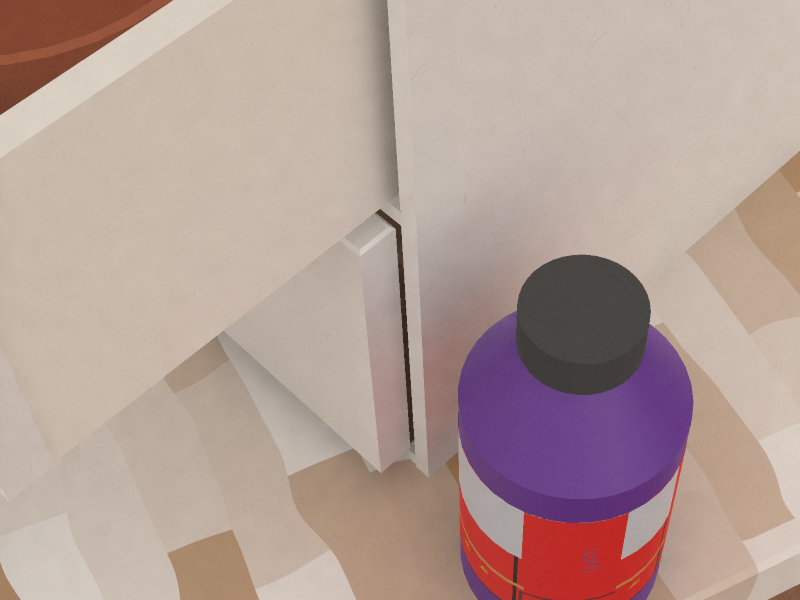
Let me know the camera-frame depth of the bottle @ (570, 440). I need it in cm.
about 36.2 cm
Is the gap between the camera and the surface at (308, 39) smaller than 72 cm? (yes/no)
yes
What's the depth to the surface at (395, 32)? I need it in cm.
about 31.9 cm
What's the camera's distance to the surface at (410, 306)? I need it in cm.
about 40.0 cm
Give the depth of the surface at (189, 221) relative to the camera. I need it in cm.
about 31.8 cm
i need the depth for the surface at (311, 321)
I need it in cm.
about 42.7 cm
